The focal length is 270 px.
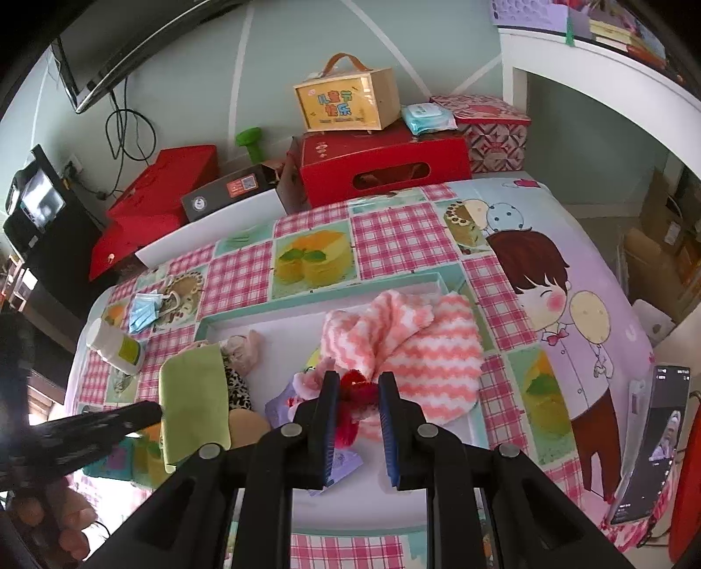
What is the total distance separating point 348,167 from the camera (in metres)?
0.45

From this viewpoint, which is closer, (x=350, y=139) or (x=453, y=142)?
(x=453, y=142)

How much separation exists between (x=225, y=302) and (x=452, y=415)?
321 mm

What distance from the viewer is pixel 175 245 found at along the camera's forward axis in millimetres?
485

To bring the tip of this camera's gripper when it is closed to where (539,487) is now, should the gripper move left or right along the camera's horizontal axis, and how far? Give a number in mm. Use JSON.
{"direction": "right", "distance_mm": 49}

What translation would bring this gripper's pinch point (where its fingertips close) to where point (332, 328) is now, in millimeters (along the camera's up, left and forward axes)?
(19, 21, 104)

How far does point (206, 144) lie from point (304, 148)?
33.9cm

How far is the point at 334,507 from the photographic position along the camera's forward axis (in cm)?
18.5

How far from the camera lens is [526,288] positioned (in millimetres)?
262

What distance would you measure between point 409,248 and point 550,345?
206mm

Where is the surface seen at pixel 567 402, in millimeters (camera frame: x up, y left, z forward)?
(-88, -198, 182)

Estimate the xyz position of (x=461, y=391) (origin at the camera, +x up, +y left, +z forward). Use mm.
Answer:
(-65, -83, 193)

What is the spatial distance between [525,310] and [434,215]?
185 millimetres

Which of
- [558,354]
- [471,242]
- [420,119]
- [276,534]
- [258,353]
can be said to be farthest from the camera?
[420,119]

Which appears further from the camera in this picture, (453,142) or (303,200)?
(303,200)

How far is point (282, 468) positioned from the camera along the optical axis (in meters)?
0.06

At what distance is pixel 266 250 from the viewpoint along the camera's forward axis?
388mm

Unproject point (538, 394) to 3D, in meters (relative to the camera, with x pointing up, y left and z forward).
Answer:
(-0.080, -0.169, 0.198)

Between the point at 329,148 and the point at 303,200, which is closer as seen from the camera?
the point at 329,148

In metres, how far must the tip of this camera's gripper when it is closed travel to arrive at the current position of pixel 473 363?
0.12

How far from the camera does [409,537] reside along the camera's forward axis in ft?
0.51

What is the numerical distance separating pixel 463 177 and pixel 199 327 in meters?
0.53

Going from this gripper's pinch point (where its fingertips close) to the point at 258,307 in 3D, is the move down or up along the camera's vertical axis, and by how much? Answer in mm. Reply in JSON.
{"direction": "up", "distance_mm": 37}

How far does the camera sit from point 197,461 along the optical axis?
0.06 metres

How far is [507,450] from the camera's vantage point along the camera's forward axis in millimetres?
67

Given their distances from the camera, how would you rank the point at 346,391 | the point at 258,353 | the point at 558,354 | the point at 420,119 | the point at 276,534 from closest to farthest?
the point at 276,534 → the point at 346,391 → the point at 558,354 → the point at 258,353 → the point at 420,119

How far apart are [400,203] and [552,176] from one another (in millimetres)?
791
